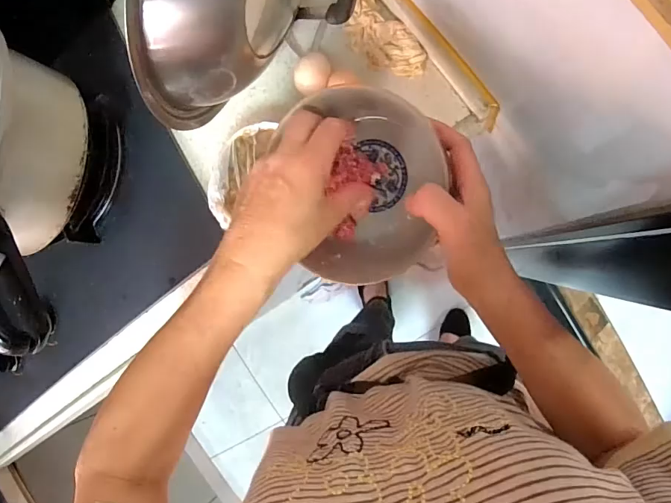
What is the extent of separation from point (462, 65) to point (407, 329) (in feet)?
3.042

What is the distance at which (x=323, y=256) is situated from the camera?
380 millimetres

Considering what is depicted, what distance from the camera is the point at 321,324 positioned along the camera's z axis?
50.85 inches

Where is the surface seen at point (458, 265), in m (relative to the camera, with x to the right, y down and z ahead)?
(0.084, 0.010, 0.307)

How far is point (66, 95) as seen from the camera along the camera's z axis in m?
0.436

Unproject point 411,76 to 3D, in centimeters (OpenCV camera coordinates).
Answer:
(8.4, -19.4, 48.1)

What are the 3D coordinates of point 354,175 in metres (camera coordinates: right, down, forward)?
(0.016, -0.063, 0.380)

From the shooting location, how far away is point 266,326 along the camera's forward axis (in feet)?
4.406

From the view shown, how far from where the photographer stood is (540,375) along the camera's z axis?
31.1 cm

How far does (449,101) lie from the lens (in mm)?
478

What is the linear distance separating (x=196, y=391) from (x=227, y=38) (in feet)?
0.895

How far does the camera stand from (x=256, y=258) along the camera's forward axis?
294mm

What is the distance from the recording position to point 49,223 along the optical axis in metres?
0.440

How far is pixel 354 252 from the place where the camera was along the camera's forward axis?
39.0 cm

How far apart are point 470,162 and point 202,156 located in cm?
34.2

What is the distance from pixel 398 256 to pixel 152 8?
0.917 feet
